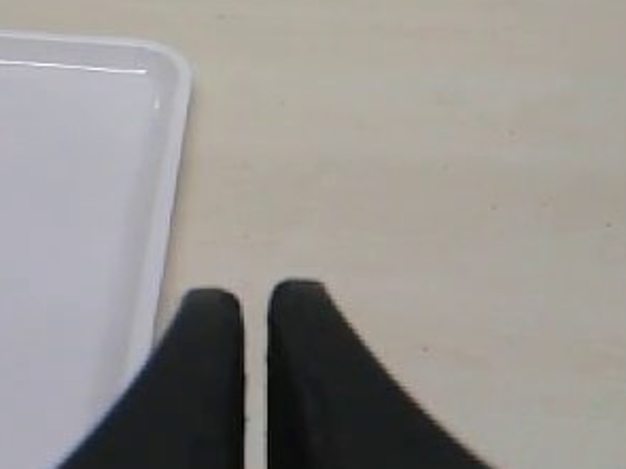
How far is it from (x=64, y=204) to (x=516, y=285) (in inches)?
6.92

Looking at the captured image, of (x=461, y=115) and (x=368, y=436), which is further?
(x=461, y=115)

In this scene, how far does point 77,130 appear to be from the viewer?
44.4 cm

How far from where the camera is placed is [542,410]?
1.181 ft

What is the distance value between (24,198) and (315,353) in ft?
1.09

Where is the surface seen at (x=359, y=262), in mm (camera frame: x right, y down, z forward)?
(17, 10, 403)

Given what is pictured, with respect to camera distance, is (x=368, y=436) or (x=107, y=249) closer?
(x=368, y=436)

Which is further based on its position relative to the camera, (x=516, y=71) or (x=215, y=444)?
(x=516, y=71)

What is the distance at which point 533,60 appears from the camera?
529 millimetres

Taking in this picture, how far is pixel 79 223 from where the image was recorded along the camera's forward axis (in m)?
0.40

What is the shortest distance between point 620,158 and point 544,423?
0.534ft

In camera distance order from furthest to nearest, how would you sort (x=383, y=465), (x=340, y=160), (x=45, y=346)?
(x=340, y=160), (x=45, y=346), (x=383, y=465)

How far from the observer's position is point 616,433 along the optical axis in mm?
357

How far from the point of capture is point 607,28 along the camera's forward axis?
1.841 feet

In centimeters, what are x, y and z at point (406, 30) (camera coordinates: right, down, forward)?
(4.9, -10.6, 54.1)

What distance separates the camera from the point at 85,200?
412mm

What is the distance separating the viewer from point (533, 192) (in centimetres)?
44.8

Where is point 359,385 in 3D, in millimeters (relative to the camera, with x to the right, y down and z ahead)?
(4, 13, 92)

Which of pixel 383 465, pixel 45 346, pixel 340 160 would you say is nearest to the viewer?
pixel 383 465

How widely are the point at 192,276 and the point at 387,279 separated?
0.07 m

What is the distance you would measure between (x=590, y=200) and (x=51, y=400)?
23.8 cm

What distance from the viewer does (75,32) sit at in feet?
1.68

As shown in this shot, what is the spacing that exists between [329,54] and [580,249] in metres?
0.16
